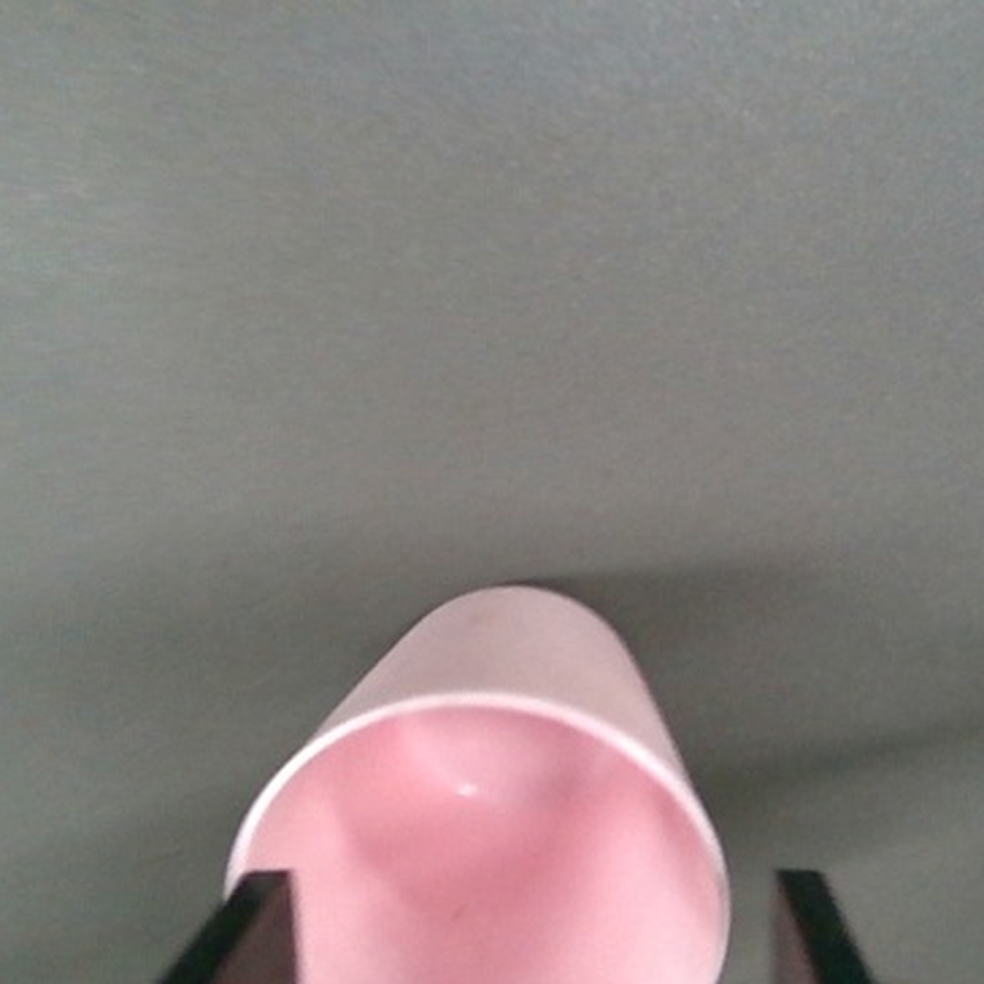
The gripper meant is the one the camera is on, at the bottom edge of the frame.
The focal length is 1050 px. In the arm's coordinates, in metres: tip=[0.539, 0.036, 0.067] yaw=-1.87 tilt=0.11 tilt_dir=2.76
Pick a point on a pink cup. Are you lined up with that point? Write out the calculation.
Pink cup: pixel (493, 831)
Spot straight below the gripper: (532, 742)
Gap right in the image ≈ -0.009 m
Gap up in the image ≈ -0.018 m
Image right, in the arm's axes = (cos(yaw), sin(yaw)) = (cos(-1.87), sin(-1.87)) = (-0.295, -0.956)
Image up, in the arm's axes = (-sin(yaw), cos(yaw)) = (0.956, -0.295)
Move = gap right · image right + gap up · image up = -0.009 · (-0.295, -0.956) + (-0.018) · (0.956, -0.295) = (-0.015, 0.014) m
New position = tip + move = (0.539, 0.036) + (-0.015, 0.014) = (0.524, 0.050) m
Distance to move = √((-0.015)² + 0.014²) = 0.021 m
Lined up (within 0.02 m)? 0.021 ≥ 0.02, so no
